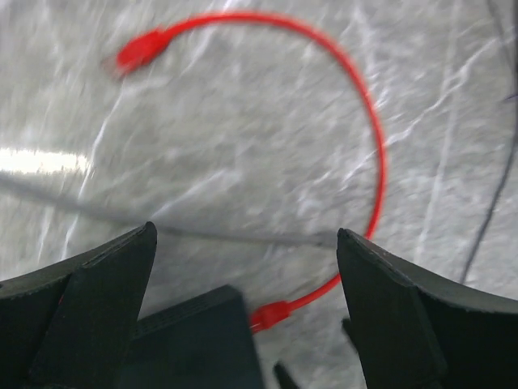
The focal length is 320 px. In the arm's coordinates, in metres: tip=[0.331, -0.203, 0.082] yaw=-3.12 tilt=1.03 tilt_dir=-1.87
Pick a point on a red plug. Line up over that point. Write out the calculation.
Red plug: at (142, 49)
Where the gripper would land: (200, 228)
Error right in the picture ~ -0.044 m
Error up in the picture ~ 0.105 m
Picture right, in the arm's axes = (cos(yaw), sin(yaw)) = (cos(-3.12), sin(-3.12)) = (-1.000, -0.022)
Picture up, in the arm's axes = (-sin(yaw), cos(yaw)) = (0.022, -1.000)
Move = error right * picture right + error up * picture up = -0.044 * (-1.000, -0.022) + 0.105 * (0.022, -1.000) = (0.046, -0.104) m
Goal = tip + move = (0.331, -0.203) + (0.046, -0.104) = (0.377, -0.307) m
Length of the move = sqrt(0.046**2 + (-0.104)**2) = 0.114 m
Lined up to begin with (within 0.02 m)? 0.114 >= 0.02, so no
